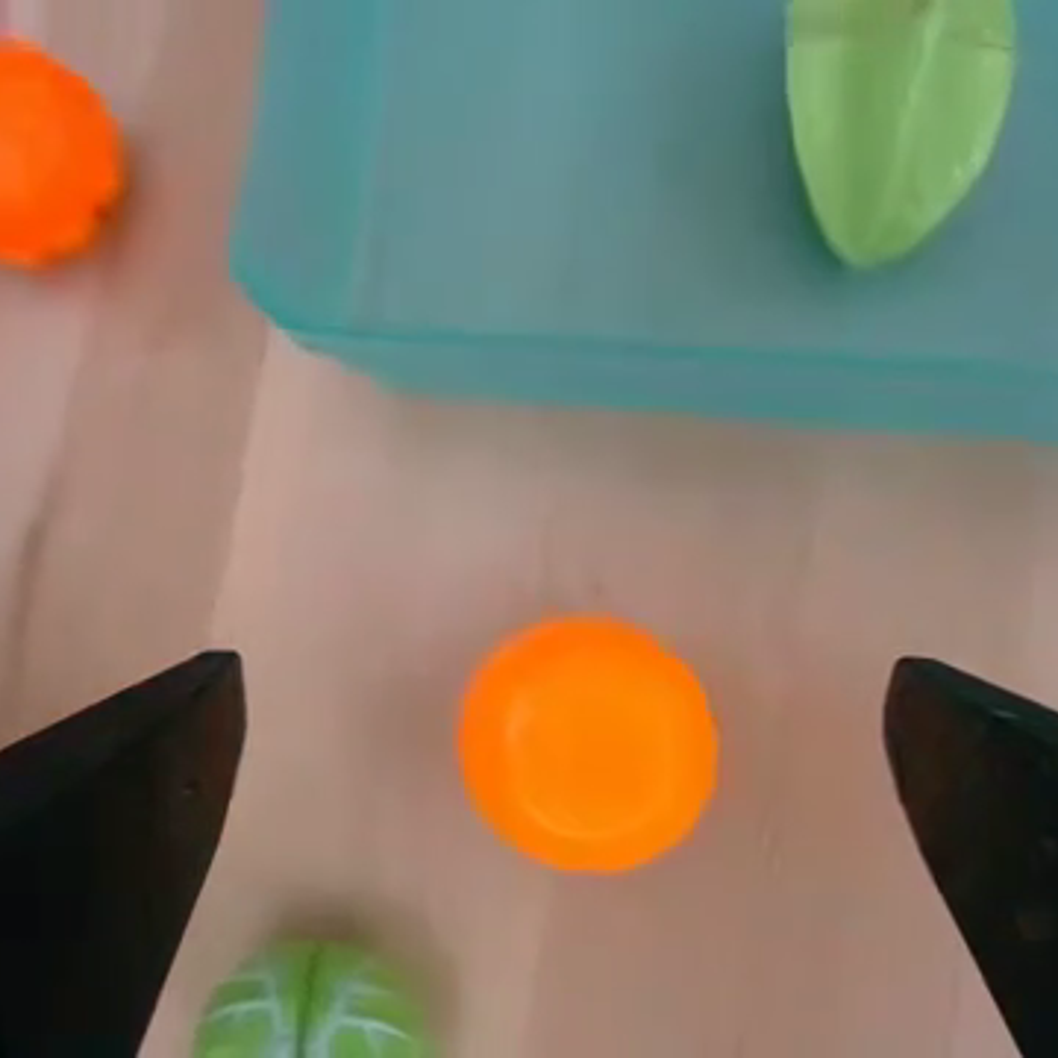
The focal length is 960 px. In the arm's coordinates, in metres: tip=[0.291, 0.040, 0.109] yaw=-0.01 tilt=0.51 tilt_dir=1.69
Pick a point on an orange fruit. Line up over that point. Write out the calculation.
Orange fruit: pixel (586, 742)
Where the gripper would land: (555, 699)
Gap right in the image ≈ 0.006 m
Gap up in the image ≈ -0.008 m
Image right, in the arm's axes = (cos(yaw), sin(yaw)) = (cos(-0.01), sin(-0.01)) = (1.000, -0.010)
Image up, in the arm's axes = (-sin(yaw), cos(yaw)) = (0.010, 1.000)
Move = gap right · image right + gap up · image up = 0.006 · (1.000, -0.010) + (-0.008) · (0.010, 1.000) = (0.006, -0.008) m
New position = tip + move = (0.291, 0.040) + (0.006, -0.008) = (0.297, 0.032) m
Length of the move = √(0.006² + (-0.008)²) = 0.010 m
Lined up to begin with (within 0.02 m)? 0.010 < 0.02, so yes
